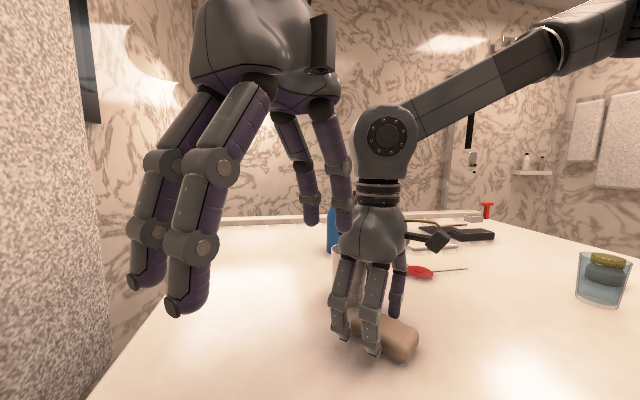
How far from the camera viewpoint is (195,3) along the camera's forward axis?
1.732 metres

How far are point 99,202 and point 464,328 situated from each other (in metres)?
0.994

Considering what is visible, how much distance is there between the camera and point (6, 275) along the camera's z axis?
1.252 ft

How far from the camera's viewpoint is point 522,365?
0.320 metres

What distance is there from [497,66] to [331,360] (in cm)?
47.2

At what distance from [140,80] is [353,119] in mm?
1524

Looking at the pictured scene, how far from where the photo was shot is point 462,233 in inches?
32.11

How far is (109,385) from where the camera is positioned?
0.282 m

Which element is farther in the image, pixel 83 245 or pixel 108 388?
pixel 83 245

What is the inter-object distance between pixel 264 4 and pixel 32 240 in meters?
0.575

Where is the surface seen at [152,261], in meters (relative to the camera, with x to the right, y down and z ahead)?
(-0.098, 0.036, 0.142)

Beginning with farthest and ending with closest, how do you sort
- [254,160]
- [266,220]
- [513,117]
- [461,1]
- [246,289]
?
[513,117] → [461,1] → [254,160] → [266,220] → [246,289]

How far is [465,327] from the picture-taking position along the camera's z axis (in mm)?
393

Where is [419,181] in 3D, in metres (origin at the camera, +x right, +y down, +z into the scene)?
(0.957, -0.178, 2.339)

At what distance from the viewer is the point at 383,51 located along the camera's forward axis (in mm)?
2070

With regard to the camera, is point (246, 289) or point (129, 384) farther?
point (246, 289)

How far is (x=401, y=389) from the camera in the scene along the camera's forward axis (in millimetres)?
284

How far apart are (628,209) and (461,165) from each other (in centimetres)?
140.1

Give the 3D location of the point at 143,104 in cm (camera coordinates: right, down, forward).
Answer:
(-74.3, -40.2, 102.5)

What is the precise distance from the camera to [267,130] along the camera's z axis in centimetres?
197.1

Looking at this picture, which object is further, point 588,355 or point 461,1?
point 461,1

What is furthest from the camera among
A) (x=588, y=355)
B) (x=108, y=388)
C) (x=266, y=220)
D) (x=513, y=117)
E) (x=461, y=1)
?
(x=513, y=117)

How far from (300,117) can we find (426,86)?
119.2 cm
